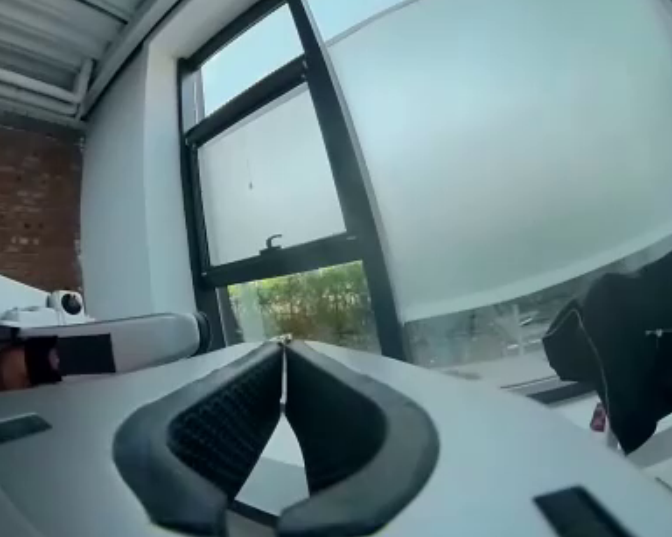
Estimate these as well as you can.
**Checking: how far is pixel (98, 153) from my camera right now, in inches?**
53.0 inches

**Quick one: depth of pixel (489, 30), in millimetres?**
742 millimetres

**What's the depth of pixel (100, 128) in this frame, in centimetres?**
134.9 centimetres

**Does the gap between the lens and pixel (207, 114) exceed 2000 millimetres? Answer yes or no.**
no

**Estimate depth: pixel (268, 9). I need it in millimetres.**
1051 millimetres

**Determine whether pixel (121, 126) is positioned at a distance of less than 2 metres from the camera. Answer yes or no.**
yes

